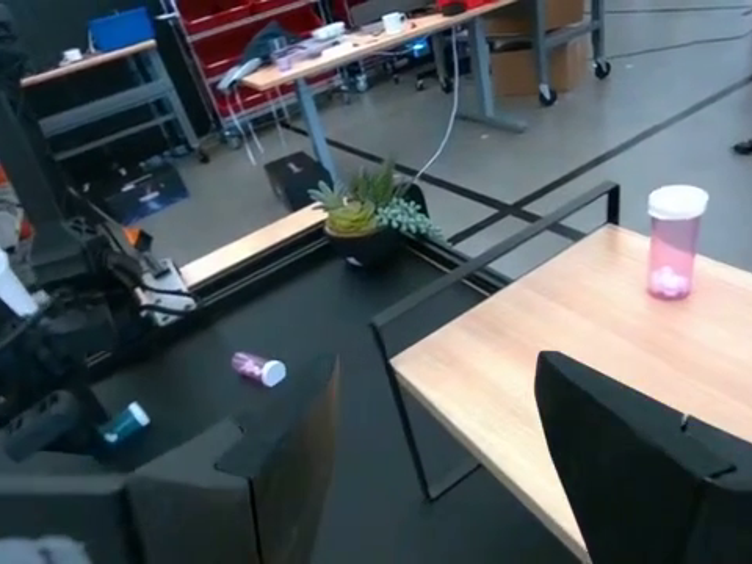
<question>Which way should the end effector shift to line up with the white cap @ (679,201), left or right?</question>
<answer>Right.</answer>
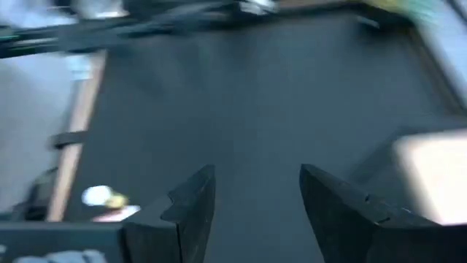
<question>Which way should the end effector shift to line up with the white cap @ (96,196), left or right?</question>
<answer>Left.</answer>
